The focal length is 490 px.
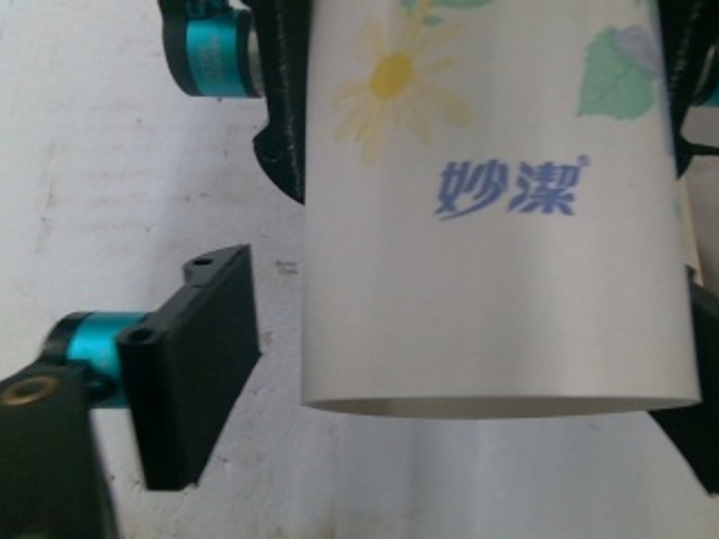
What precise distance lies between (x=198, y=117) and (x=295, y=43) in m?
0.15

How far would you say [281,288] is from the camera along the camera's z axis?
192 mm

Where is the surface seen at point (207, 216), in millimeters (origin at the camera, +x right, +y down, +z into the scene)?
(-61, -21, 202)

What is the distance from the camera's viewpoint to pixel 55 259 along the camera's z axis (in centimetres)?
19.7

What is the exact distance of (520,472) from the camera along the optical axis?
6.75 inches

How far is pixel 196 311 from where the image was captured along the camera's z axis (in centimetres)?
8.0

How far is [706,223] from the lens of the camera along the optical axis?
355 mm

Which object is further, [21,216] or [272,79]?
[21,216]

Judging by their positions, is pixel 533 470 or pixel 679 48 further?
pixel 533 470

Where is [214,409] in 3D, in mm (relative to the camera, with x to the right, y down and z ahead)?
(-25, 25, 87)

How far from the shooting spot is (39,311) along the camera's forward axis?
191 mm

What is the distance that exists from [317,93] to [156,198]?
0.15 metres

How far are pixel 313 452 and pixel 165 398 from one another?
0.11 m

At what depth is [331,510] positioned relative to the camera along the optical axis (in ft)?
0.56

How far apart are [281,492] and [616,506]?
11.9cm

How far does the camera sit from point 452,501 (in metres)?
0.17

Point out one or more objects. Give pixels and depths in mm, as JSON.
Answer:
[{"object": "paper cup", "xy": [495, 225], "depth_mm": 51}]
